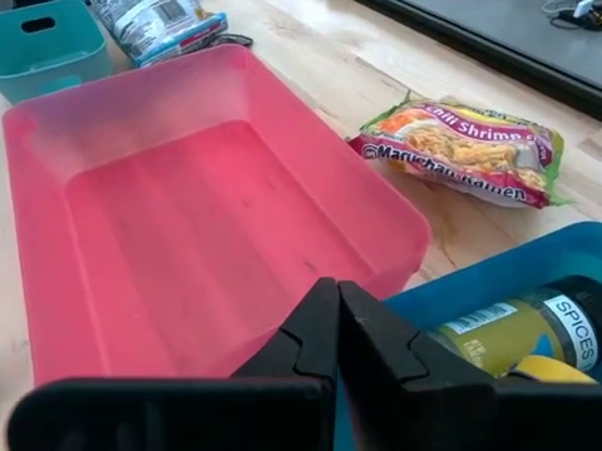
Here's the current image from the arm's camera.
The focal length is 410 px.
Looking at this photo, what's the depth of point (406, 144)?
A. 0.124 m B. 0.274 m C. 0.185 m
B.
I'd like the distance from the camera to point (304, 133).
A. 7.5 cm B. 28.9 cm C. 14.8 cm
B.
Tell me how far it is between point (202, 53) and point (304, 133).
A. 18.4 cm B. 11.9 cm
B.
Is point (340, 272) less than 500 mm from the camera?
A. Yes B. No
A.
